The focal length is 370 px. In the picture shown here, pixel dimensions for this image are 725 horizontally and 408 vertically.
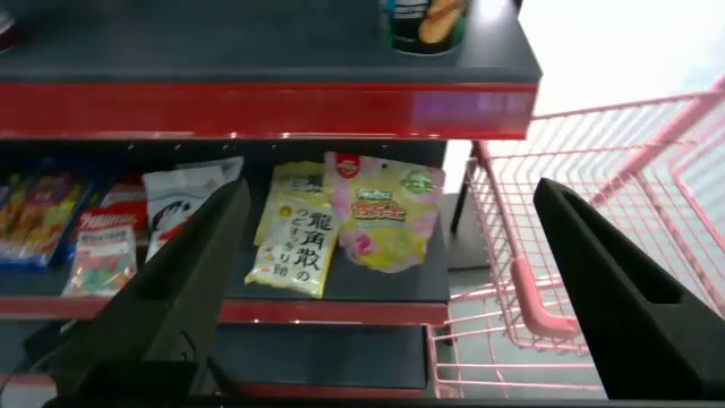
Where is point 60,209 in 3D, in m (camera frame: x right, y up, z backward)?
(-0.558, -0.007, -0.689)

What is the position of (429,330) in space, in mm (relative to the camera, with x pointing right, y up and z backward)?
(173, -318, -948)

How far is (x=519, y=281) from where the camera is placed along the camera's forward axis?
0.39 metres

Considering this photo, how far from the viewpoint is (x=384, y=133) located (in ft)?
0.89

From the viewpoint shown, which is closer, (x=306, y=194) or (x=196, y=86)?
(x=196, y=86)

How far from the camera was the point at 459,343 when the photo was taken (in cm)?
100.4

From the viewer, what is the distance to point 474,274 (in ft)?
3.80

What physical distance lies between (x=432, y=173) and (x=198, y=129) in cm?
31.4

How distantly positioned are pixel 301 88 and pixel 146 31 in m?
0.16

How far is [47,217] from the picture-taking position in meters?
0.68

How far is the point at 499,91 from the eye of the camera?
0.841 feet

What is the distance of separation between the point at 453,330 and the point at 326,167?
0.68m

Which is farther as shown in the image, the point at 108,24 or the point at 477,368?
the point at 477,368

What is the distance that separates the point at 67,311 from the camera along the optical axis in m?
0.64

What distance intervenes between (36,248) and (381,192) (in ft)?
2.00

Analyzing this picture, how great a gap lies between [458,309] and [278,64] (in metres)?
0.96

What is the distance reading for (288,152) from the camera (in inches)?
29.51

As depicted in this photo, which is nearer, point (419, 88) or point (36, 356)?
point (419, 88)

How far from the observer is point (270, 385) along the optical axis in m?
0.91

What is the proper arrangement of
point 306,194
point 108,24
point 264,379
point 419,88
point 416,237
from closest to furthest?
point 419,88 < point 108,24 < point 416,237 < point 306,194 < point 264,379

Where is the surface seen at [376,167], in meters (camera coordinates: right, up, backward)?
(0.021, 0.053, -0.521)

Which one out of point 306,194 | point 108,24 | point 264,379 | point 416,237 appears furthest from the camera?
point 264,379

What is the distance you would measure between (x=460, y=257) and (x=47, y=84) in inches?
43.26
